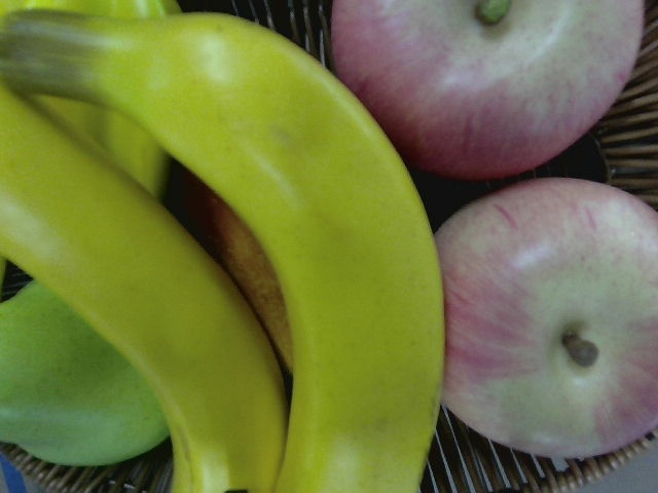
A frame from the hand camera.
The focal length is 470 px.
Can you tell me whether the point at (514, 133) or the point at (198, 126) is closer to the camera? the point at (198, 126)
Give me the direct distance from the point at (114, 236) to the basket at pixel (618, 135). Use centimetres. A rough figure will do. approx. 17 cm
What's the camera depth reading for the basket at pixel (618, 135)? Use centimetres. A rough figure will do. approx. 17 cm
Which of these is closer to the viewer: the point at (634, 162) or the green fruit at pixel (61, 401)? the green fruit at pixel (61, 401)
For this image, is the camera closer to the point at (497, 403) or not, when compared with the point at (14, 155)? no
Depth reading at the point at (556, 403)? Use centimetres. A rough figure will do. approx. 12 cm
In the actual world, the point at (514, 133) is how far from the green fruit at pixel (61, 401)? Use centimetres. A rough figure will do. approx. 15 cm
